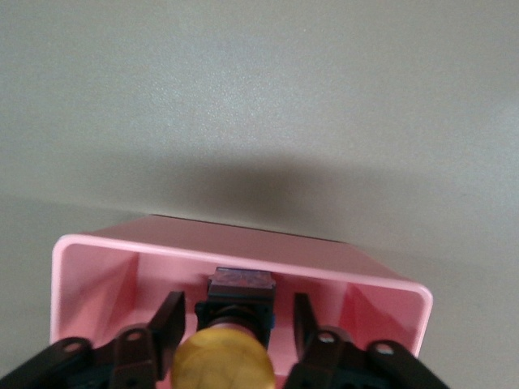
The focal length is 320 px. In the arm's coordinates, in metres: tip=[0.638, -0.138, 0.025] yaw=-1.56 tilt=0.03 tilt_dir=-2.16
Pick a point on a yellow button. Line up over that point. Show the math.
Yellow button: at (223, 356)
Going straight down, the gripper lands at: (240, 309)
Offset right in the image: about -0.004 m
Offset up in the image: about 0.011 m, ignoring height (the point only appears below the landing spot because of the viewpoint)
Image right, in the arm's axes = (cos(yaw), sin(yaw)) = (cos(-1.56), sin(-1.56)) = (0.011, -1.000)
Image up, in the arm's axes = (-sin(yaw), cos(yaw)) = (1.000, 0.011)
Move = offset right * image right + offset up * image up = -0.004 * (0.011, -1.000) + 0.011 * (1.000, 0.011) = (0.011, 0.004) m
New position = tip + move = (0.638, -0.138) + (0.011, 0.004) = (0.649, -0.134) m
Distance to move = sqrt(0.011^2 + 0.004^2) = 0.012 m
Lined up before moving (within 0.02 m)? 0.012 < 0.02, so yes
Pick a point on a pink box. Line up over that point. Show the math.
Pink box: at (89, 276)
Going straight down, the gripper lands at: (240, 309)
Offset right in the image: about -0.064 m
Offset up in the image: about 0.030 m
Image right, in the arm's axes = (cos(yaw), sin(yaw)) = (cos(-1.56), sin(-1.56)) = (0.011, -1.000)
Image up, in the arm's axes = (-sin(yaw), cos(yaw)) = (1.000, 0.011)
Move = offset right * image right + offset up * image up = -0.064 * (0.011, -1.000) + 0.030 * (1.000, 0.011) = (0.029, 0.064) m
New position = tip + move = (0.638, -0.138) + (0.029, 0.064) = (0.667, -0.074) m
Distance to move = sqrt(0.029^2 + 0.064^2) = 0.070 m
Lined up before moving (within 0.02 m)? 0.070 >= 0.02, so no
